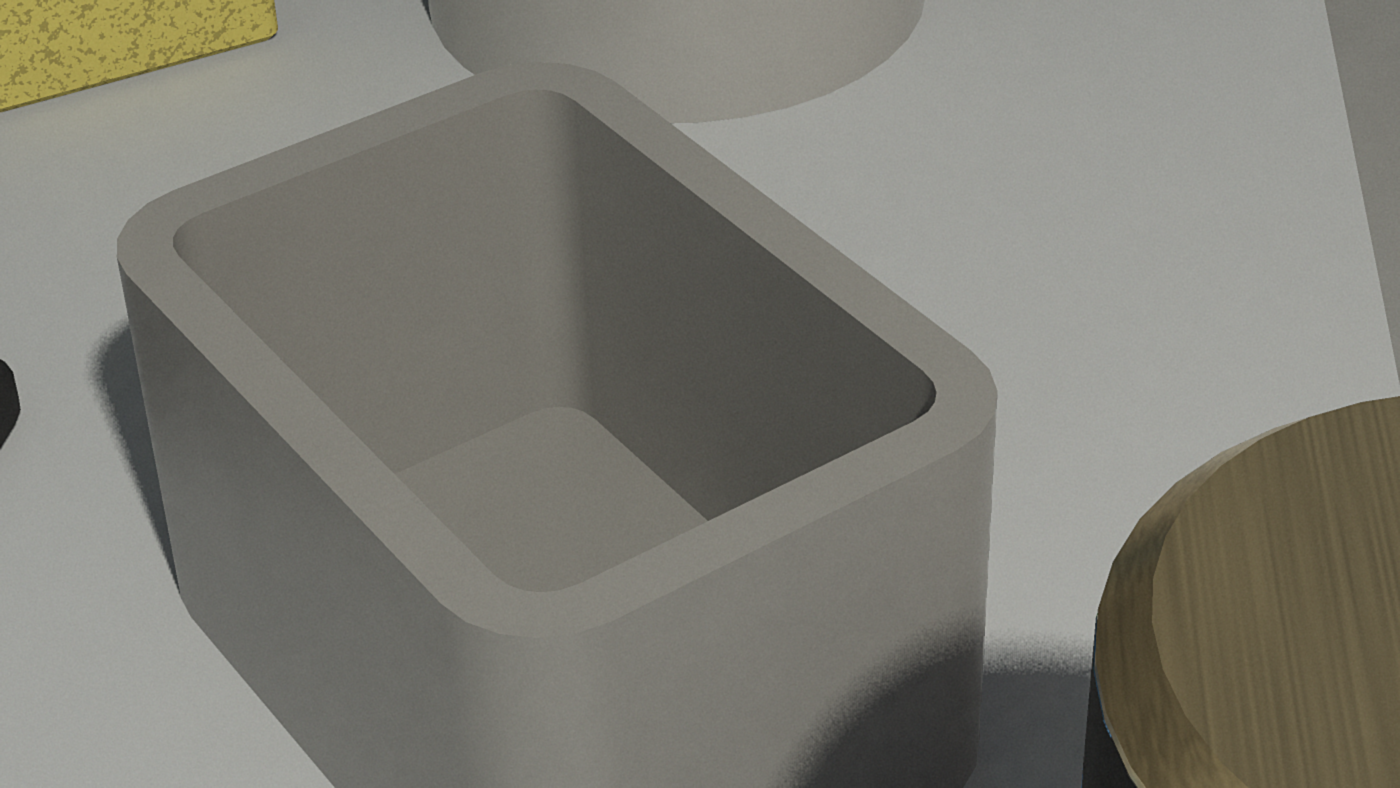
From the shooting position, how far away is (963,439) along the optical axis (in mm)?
327

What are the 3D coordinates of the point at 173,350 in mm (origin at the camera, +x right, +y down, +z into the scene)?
(-66, -5, 353)

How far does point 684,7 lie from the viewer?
477mm

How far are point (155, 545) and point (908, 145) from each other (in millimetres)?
153

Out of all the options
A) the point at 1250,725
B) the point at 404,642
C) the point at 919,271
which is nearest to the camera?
the point at 1250,725

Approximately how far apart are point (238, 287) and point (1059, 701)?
124 millimetres

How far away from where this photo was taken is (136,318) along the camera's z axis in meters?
0.361

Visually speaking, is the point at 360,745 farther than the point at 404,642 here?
Yes

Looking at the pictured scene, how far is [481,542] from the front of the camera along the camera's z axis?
40.1 cm

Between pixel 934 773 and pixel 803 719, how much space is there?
31 millimetres

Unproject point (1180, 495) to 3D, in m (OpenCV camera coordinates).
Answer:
(0.039, 0.008, 0.225)

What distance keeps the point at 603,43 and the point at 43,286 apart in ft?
0.340

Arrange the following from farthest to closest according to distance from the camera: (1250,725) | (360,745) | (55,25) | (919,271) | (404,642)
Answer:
(55,25) > (919,271) > (360,745) > (404,642) > (1250,725)

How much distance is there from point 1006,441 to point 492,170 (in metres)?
0.089

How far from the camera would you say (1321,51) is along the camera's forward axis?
50.5 centimetres

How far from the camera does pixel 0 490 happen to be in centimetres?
41.7

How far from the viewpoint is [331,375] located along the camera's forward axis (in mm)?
396

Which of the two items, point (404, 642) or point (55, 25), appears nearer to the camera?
point (404, 642)

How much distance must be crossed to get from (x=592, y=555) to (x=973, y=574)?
0.074 metres

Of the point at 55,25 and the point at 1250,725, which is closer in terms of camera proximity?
the point at 1250,725

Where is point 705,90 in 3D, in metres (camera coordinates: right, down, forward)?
(0.001, -0.053, 0.488)

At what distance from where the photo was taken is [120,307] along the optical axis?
45.3 cm

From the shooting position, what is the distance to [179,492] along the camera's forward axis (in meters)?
0.375
